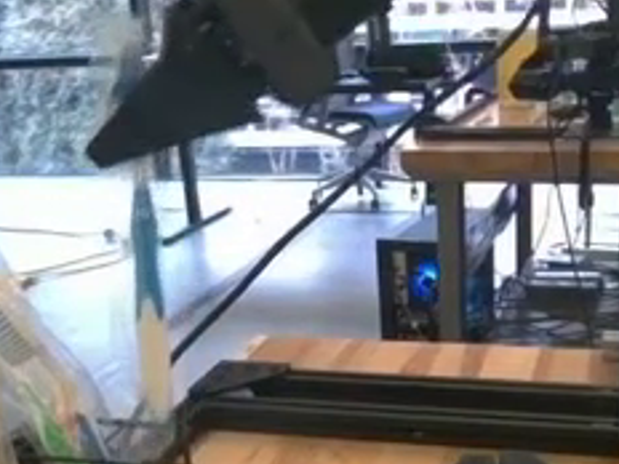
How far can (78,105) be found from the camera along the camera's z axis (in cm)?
526.2

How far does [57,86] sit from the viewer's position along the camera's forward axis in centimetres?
527.7

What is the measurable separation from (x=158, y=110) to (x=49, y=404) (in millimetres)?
135

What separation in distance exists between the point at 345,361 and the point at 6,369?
419 millimetres

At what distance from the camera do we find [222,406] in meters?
0.642

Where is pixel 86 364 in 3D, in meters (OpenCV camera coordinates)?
(-0.095, 0.058, 0.387)

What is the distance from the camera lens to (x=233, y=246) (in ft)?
13.769

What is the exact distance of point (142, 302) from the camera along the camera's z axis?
403mm

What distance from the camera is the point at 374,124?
14.089 ft

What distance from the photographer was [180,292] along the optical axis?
362.7 cm

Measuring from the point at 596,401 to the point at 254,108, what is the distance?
33.9 centimetres

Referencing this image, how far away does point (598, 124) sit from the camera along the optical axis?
6.159 feet

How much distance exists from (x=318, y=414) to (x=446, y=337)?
1.610 metres

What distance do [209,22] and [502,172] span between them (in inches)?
59.82

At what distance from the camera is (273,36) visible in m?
0.327

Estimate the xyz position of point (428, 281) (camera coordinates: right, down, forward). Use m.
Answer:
(0.348, 0.145, 2.488)

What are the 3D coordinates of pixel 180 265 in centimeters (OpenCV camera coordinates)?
(-56.0, 15.9, 396.9)
